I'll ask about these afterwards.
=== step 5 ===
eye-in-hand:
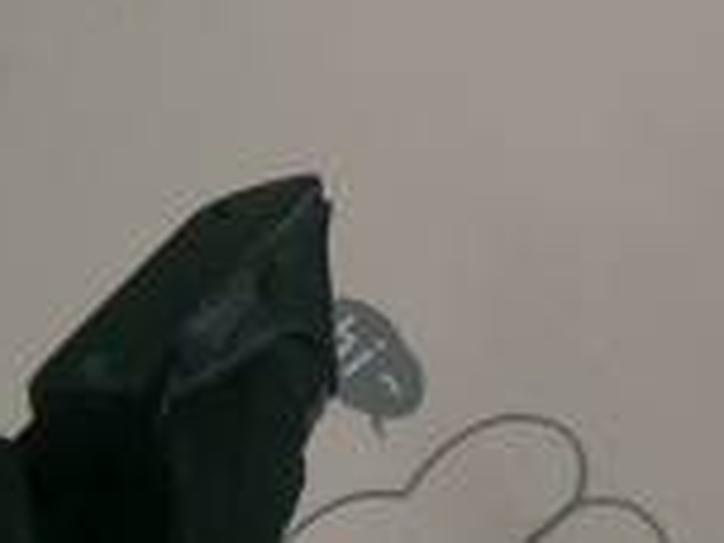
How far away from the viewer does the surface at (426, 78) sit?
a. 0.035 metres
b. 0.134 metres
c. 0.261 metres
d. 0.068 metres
c

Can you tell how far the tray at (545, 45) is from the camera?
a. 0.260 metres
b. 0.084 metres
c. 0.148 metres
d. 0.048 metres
a

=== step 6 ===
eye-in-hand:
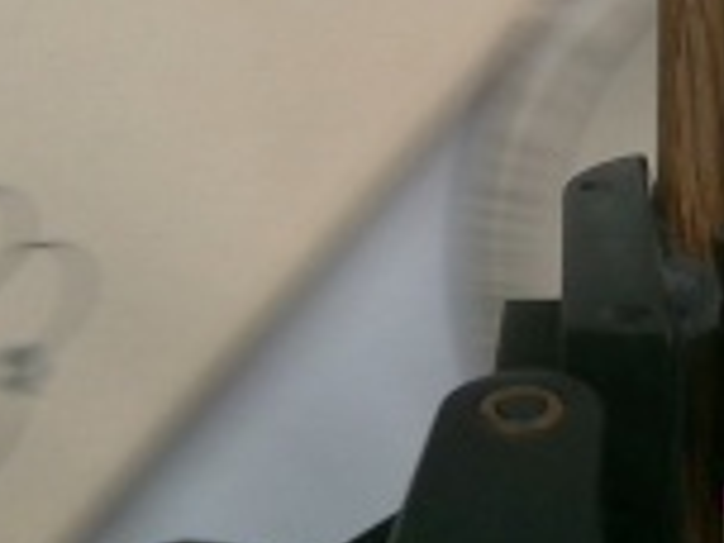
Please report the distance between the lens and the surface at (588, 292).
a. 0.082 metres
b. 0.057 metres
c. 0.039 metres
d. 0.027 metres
a

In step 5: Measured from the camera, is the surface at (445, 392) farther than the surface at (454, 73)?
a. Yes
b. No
b

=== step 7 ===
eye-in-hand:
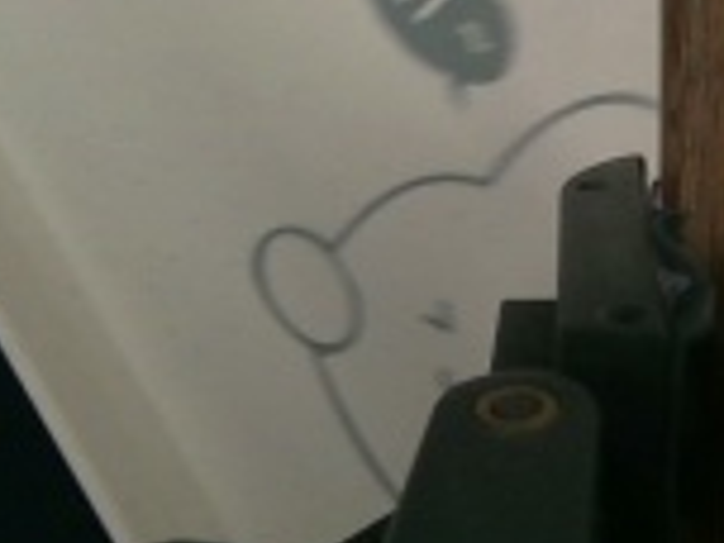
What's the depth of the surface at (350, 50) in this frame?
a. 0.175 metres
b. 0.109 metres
a

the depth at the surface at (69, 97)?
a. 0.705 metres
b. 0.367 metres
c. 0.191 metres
c

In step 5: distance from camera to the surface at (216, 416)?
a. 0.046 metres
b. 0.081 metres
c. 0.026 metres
b

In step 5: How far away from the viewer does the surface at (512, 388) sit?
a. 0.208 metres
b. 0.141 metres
a

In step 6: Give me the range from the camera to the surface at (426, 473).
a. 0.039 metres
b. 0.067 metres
b

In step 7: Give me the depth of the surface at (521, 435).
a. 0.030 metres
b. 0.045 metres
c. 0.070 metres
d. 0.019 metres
c

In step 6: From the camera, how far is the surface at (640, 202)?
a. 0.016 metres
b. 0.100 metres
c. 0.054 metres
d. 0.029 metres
b

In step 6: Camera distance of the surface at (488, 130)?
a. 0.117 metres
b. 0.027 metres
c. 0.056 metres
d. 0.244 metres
d

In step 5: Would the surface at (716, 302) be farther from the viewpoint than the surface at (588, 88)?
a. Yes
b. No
b

